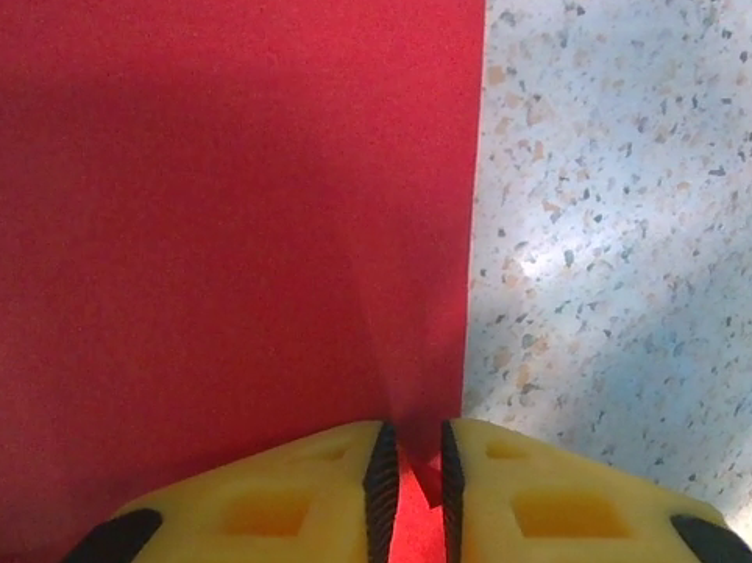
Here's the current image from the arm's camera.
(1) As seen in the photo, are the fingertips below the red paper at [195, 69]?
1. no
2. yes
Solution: 2
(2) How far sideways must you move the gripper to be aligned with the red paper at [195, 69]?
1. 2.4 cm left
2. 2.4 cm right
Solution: 1
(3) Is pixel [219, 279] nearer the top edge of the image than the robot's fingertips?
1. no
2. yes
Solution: 2
